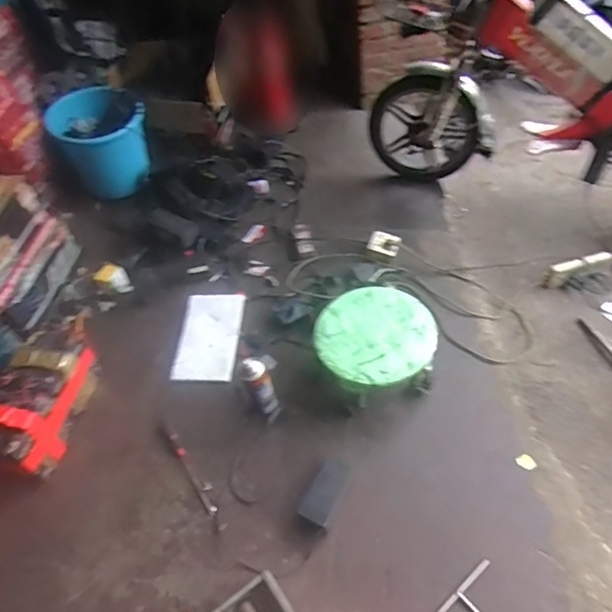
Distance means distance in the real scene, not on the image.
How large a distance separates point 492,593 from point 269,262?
1106 millimetres

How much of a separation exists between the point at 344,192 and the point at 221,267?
20.14 inches

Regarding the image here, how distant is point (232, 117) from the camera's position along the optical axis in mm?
2298

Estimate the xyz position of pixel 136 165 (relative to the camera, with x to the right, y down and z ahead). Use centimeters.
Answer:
(-64.2, -53.1, 202.0)

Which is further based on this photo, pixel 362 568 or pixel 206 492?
pixel 206 492

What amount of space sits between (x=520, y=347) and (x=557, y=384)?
137 mm

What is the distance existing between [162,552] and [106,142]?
1381 millimetres

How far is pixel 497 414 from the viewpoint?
1.363m

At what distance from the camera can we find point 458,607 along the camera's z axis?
44.25 inches

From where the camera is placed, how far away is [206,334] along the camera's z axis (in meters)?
1.604

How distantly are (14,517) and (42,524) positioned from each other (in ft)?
0.248

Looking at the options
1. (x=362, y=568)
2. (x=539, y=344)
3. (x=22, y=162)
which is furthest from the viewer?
(x=22, y=162)

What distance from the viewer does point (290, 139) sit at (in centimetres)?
224.0

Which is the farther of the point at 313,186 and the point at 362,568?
the point at 313,186

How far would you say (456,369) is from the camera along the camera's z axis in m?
1.453

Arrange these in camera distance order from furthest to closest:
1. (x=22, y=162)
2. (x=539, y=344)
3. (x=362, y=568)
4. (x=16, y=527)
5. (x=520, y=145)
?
(x=520, y=145) → (x=22, y=162) → (x=539, y=344) → (x=16, y=527) → (x=362, y=568)

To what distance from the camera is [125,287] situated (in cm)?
177.3

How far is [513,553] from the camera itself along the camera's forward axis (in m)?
1.167

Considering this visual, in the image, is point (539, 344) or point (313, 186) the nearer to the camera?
point (539, 344)

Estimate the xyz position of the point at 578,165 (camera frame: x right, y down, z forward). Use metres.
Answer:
(0.952, -0.489, 1.859)

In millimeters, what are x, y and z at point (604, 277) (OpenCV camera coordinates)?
(916, -89, 1638)

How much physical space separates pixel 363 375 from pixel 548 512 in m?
0.519

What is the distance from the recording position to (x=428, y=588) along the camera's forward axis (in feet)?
3.790
